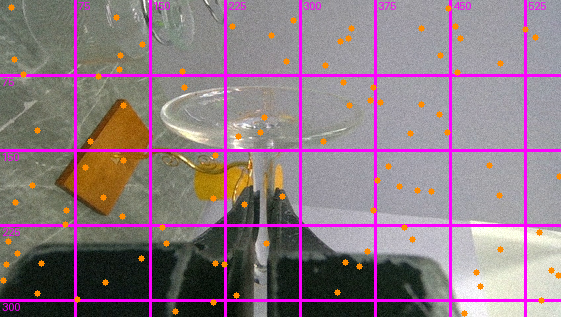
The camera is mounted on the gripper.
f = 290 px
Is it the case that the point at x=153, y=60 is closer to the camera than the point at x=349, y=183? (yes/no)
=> Yes
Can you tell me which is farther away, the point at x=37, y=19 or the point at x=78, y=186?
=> Measured from the camera, the farther of the point at x=37, y=19 and the point at x=78, y=186 is the point at x=78, y=186.
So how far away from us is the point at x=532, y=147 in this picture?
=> From the viewpoint of this photo, the point at x=532, y=147 is 0.643 m away.
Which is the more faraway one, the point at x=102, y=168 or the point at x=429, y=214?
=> Ranking the point at x=102, y=168 and the point at x=429, y=214 by depth, the farther comes out as the point at x=429, y=214.
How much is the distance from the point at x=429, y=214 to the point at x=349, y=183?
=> The point at x=349, y=183 lies at a distance from the point at x=429, y=214 of about 0.276 m.
